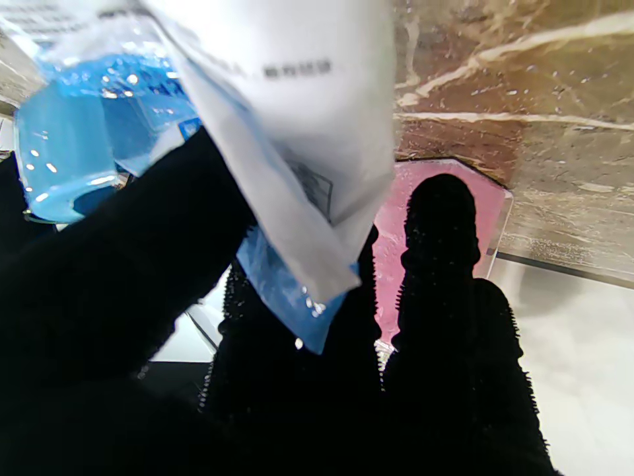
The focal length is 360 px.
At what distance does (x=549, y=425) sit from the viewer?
0.497 metres

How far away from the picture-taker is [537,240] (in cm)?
35.1

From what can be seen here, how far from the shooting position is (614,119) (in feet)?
0.360

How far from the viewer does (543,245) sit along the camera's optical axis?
1.229 ft

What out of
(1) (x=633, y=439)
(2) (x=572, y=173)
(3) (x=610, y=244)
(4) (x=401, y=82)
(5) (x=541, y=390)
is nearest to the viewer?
(4) (x=401, y=82)

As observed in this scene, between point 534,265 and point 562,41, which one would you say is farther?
point 534,265

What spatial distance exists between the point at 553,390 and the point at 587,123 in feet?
1.725

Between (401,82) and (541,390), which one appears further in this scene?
(541,390)

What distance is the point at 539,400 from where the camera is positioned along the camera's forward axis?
20.25 inches

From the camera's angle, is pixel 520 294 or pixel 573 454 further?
pixel 520 294

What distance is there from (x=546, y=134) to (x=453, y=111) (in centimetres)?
3.5

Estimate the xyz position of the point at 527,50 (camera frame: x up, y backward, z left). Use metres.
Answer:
(0.048, -0.093, -0.054)

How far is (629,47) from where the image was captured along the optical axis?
0.080m

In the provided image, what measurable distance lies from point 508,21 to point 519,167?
0.107 m

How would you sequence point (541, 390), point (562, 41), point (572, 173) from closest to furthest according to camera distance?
point (562, 41) → point (572, 173) → point (541, 390)

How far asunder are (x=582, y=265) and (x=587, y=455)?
0.832 ft

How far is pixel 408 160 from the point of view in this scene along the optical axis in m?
0.213

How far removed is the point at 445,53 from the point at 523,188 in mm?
133

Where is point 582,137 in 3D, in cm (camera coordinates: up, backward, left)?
(3.6, -12.7, -9.5)

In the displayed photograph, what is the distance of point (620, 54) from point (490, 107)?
0.046m

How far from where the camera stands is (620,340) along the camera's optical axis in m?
0.460

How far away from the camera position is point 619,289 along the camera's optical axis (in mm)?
474

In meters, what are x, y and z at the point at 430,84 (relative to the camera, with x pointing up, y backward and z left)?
(0.053, -0.126, -0.039)
